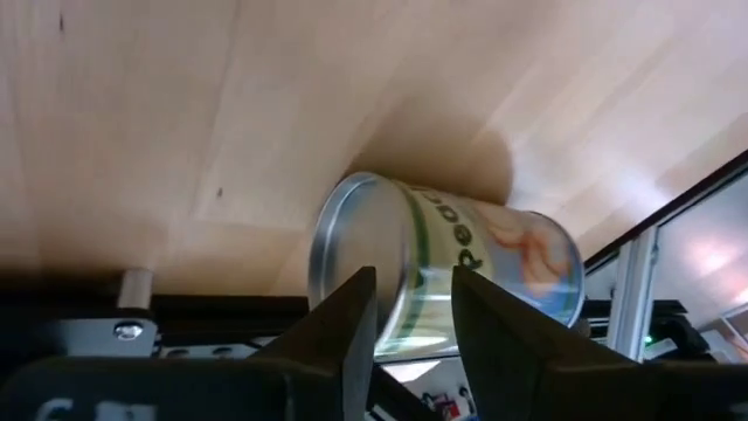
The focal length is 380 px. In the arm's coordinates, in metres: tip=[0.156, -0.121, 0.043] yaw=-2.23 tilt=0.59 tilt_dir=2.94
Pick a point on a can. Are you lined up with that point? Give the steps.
Can: at (403, 228)
Spot straight below the gripper: (396, 242)
Error right in the image: about 0.004 m
Error up in the image: about 0.000 m
Image right, in the arm's axes = (cos(yaw), sin(yaw)) = (cos(-2.23), sin(-2.23)) = (-0.612, -0.790)
Image up, in the arm's axes = (-sin(yaw), cos(yaw)) = (0.790, -0.612)
Move = error right * image right + error up * image up = 0.004 * (-0.612, -0.790) + 0.000 * (0.790, -0.612) = (-0.002, -0.003) m
New position = tip + move = (0.156, -0.121) + (-0.002, -0.003) = (0.154, -0.124) m
Length of the move = sqrt((-0.002)^2 + (-0.003)^2) = 0.004 m
Lined up (within 0.02 m)? 0.004 < 0.02, so yes
